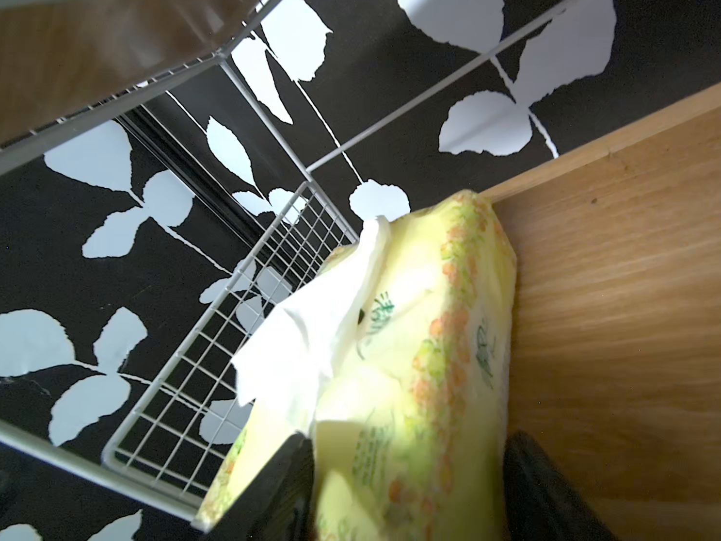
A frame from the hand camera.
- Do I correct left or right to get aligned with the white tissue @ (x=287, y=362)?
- Left.
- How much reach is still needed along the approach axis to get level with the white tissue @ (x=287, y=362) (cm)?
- 2.8 centimeters.
